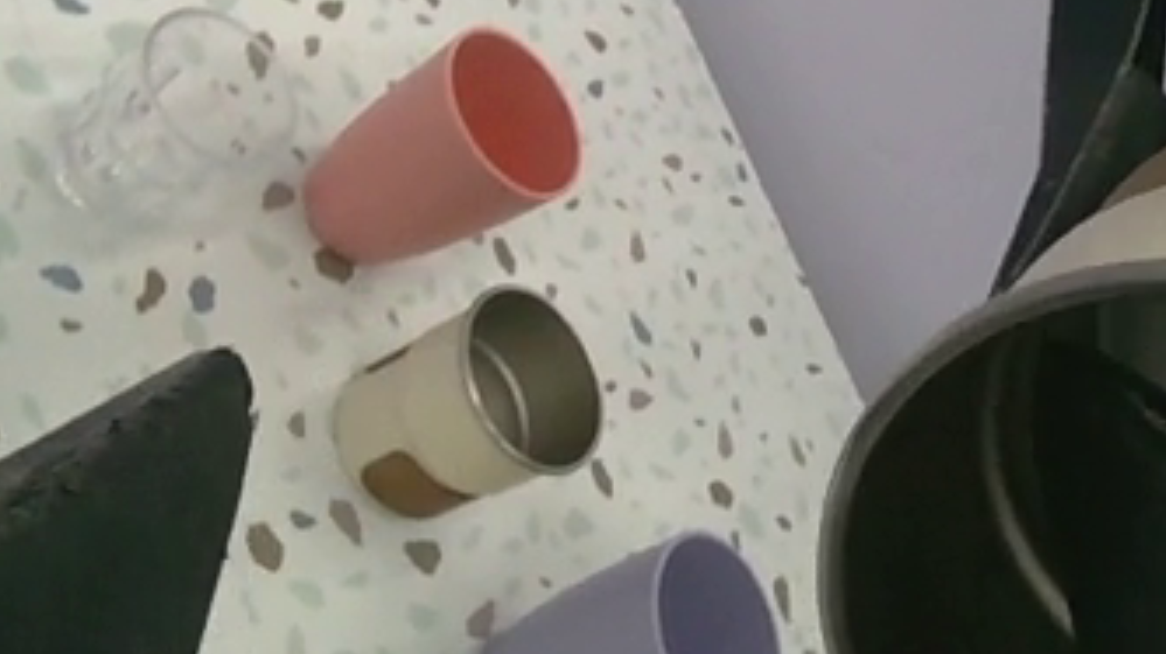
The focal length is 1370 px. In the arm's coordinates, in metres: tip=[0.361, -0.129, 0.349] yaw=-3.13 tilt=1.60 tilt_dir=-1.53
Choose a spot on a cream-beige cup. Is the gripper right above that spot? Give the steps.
Cream-beige cup: pixel (442, 407)
Where the gripper would land: below the image
Gap right in the image ≈ 0.179 m
Gap up in the image ≈ 0.197 m
Image right, in the arm's axes = (cos(yaw), sin(yaw)) = (cos(-3.13), sin(-3.13)) = (-1.000, -0.012)
Image up, in the arm's axes = (-sin(yaw), cos(yaw)) = (0.012, -1.000)
Move = gap right · image right + gap up · image up = 0.179 · (-1.000, -0.012) + 0.197 · (0.012, -1.000) = (-0.177, -0.199) m
Goal = tip + move = (0.361, -0.129) + (-0.177, -0.199) = (0.184, -0.328) m
Distance to move = √((-0.177)² + (-0.199)²) = 0.266 m
Lined up (within 0.02 m)? 0.266 ≥ 0.02, so no
